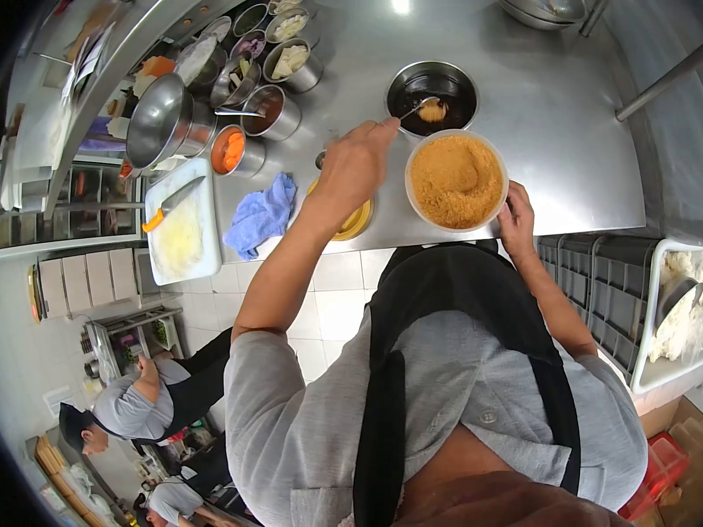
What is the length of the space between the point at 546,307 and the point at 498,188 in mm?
207

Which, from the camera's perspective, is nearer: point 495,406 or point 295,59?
point 495,406

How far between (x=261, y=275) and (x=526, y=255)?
1.351ft

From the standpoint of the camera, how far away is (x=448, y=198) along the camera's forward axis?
14.58 inches

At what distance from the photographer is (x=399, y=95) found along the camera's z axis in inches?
15.84

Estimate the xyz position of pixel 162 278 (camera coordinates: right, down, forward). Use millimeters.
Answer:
(-660, 57, 778)

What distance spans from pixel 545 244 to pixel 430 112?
997mm

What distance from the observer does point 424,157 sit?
1.154 ft

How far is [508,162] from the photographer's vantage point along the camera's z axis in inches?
16.32

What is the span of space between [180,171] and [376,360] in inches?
31.10

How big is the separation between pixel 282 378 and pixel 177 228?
0.657 metres

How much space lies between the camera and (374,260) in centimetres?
139.1

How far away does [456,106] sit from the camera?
1.284 feet

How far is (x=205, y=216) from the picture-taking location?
64.5 centimetres

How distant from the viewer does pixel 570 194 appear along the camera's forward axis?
0.382 m

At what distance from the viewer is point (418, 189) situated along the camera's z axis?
39.5 centimetres

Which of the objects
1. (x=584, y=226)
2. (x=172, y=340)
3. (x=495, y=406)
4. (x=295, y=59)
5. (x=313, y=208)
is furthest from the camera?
(x=172, y=340)

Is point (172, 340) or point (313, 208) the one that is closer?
point (313, 208)

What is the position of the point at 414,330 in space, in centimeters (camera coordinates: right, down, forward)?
(6.0, 6.5, 25.0)

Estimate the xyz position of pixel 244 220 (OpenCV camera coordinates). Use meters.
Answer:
(-0.252, -0.099, 0.599)

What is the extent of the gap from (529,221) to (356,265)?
42.75 inches

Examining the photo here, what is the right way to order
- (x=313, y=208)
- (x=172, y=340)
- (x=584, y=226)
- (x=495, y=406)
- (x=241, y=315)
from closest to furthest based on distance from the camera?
(x=495, y=406), (x=313, y=208), (x=241, y=315), (x=584, y=226), (x=172, y=340)
